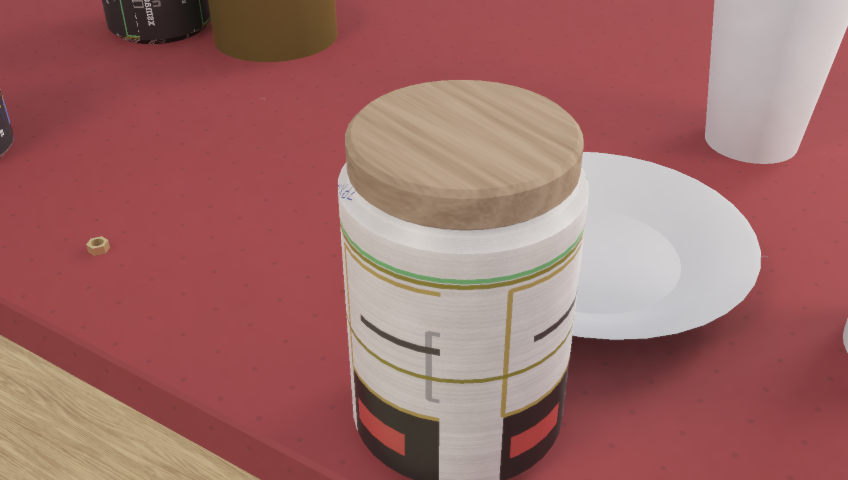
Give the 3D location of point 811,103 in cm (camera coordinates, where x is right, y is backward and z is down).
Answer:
(22.4, -53.1, -7.9)

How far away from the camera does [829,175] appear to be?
0.540m

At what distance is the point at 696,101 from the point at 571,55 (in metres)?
0.106

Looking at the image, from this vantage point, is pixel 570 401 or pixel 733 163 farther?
pixel 733 163

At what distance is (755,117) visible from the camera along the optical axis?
0.532m

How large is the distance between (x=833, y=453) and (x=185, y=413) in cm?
27.0

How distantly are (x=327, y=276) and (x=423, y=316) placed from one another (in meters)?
0.170

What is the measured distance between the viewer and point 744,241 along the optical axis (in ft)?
1.492

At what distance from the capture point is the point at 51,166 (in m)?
0.553

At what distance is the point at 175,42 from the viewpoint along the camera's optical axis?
703mm

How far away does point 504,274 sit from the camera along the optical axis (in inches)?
11.41

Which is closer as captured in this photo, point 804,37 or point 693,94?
point 804,37

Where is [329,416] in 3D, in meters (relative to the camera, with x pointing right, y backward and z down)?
(-0.040, -0.385, 0.074)

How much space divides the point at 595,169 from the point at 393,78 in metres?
0.193

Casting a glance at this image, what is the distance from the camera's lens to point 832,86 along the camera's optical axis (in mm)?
636

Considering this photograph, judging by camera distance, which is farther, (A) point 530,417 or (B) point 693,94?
(B) point 693,94

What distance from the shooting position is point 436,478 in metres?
0.345
